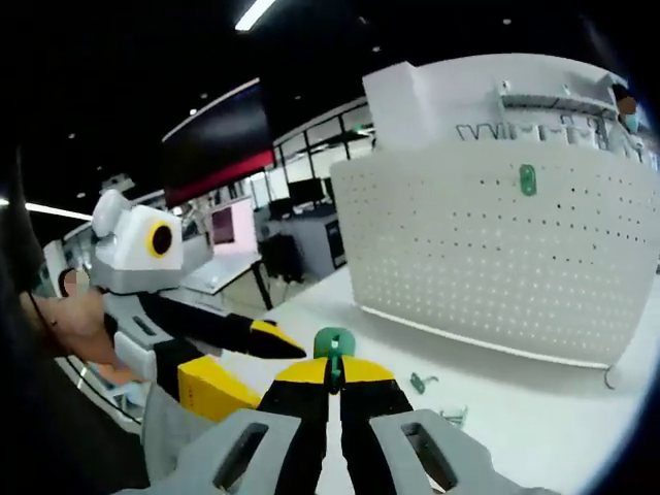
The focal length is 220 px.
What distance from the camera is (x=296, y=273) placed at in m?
2.84

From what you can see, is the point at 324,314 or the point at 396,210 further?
the point at 324,314

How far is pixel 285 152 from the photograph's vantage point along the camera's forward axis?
4883 millimetres

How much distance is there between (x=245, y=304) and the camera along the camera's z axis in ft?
7.70

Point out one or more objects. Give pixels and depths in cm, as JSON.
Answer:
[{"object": "green hook assembly", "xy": [332, 345], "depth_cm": 11.9}, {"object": "white pegboard mounting plate", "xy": [495, 259], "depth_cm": 28.1}]

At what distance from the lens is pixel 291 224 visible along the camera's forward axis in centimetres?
267.5

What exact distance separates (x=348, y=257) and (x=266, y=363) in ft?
1.05

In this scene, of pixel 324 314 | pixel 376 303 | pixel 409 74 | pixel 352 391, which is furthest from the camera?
pixel 409 74

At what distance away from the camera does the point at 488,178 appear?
24.9 centimetres

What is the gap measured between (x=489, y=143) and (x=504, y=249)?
0.530 ft

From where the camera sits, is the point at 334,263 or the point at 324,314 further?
the point at 334,263

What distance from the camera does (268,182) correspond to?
17.277 ft

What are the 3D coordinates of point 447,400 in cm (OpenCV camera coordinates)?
(18.1, 23.2, 25.9)

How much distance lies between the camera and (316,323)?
549 mm

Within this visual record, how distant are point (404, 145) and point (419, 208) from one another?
2476 mm

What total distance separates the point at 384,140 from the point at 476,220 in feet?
8.81

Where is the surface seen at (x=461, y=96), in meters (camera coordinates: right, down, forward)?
(1.515, -1.894, 1.743)

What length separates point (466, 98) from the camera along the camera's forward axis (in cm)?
171.4
